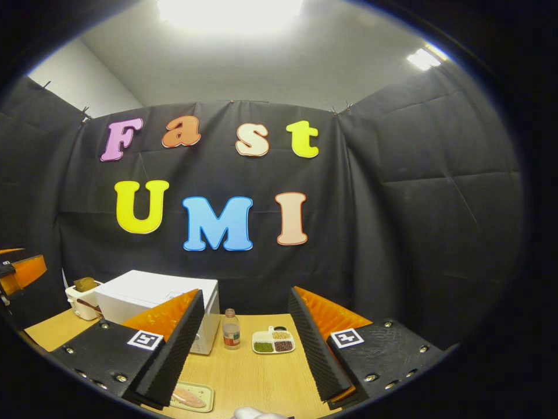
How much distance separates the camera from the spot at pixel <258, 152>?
1.010 metres
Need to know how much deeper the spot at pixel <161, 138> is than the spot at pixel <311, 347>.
0.767 metres
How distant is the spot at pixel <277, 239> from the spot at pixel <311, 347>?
0.902 metres
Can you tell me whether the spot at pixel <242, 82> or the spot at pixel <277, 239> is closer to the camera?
The spot at pixel <277, 239>
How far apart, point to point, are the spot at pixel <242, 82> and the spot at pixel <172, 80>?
0.818 metres
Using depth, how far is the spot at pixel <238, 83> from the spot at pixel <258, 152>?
1.406 metres
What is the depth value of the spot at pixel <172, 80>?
1.362 metres
